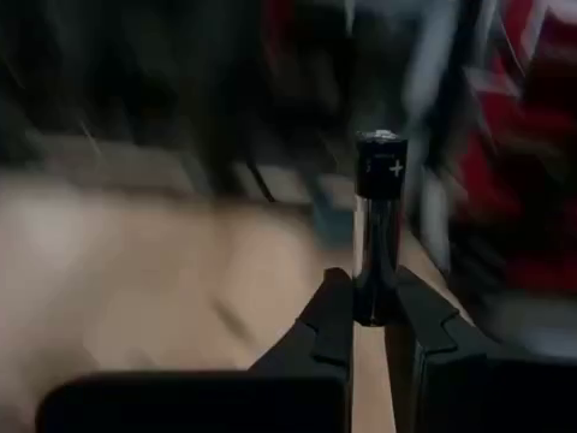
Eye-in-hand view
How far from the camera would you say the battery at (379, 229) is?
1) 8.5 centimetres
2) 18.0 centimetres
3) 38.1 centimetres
1)
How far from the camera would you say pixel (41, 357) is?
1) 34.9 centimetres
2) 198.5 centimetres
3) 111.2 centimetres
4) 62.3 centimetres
1)
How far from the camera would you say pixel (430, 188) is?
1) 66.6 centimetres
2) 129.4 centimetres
1)
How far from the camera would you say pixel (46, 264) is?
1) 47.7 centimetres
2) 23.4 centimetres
1)
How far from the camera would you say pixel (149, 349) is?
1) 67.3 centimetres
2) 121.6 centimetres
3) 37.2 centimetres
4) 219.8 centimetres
3)
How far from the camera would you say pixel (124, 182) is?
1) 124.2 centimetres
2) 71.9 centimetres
2)
